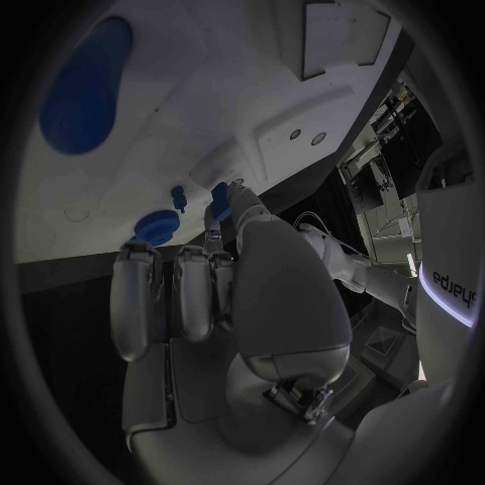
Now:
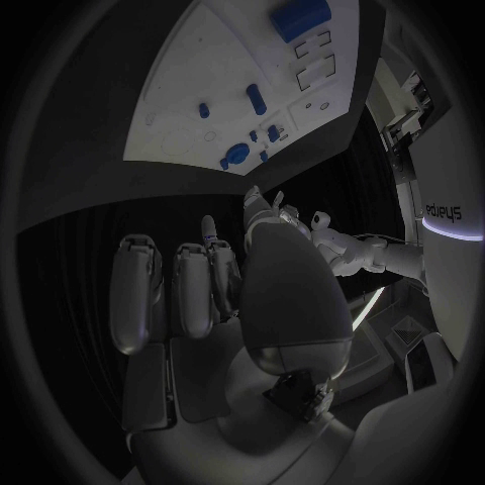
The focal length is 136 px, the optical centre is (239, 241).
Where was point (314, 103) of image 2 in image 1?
[307, 130]
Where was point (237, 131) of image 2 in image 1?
[139, 193]
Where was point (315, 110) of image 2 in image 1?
[303, 145]
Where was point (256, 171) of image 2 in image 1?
[201, 236]
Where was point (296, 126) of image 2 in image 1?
[265, 173]
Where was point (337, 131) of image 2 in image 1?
[314, 176]
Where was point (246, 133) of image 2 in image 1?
[162, 194]
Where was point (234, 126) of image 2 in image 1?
[125, 184]
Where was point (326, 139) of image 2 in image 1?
[298, 187]
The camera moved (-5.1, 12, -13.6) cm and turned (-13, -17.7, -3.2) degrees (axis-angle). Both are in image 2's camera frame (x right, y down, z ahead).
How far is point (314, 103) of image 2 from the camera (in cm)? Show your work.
Match in image 1: (307, 130)
Lens distortion: too large to triangulate
Depth by eye ≈ 20.0 cm
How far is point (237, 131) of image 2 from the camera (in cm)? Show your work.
Match in image 1: (139, 193)
Lens distortion: too large to triangulate
Depth by eye ≈ 24.6 cm
